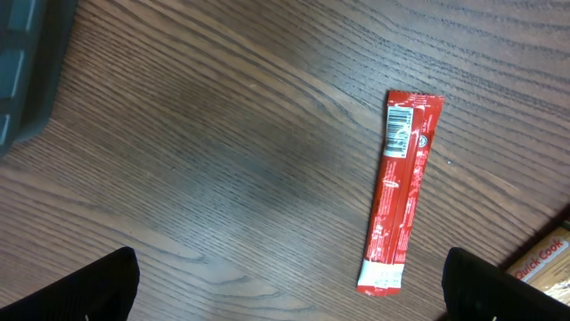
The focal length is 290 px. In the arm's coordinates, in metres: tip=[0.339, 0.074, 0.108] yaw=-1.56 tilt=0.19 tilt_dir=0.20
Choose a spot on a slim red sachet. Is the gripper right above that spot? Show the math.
Slim red sachet: pixel (414, 108)
Where the gripper would land: (291, 164)
Gap right in the image ≈ 0.080 m
Gap up in the image ≈ 0.041 m
Image right, in the arm's axes = (cos(yaw), sin(yaw)) = (cos(-1.56), sin(-1.56)) = (0.011, -1.000)
Image up, in the arm's axes = (-sin(yaw), cos(yaw)) = (1.000, 0.011)
Move = gap right · image right + gap up · image up = 0.080 · (0.011, -1.000) + 0.041 · (1.000, 0.011) = (0.042, -0.080) m
New position = tip + move = (0.339, 0.074) + (0.042, -0.080) = (0.381, -0.006) m
Distance to move = √(0.042² + (-0.080)²) = 0.090 m
Lined up (within 0.02 m)? 0.090 ≥ 0.02, so no
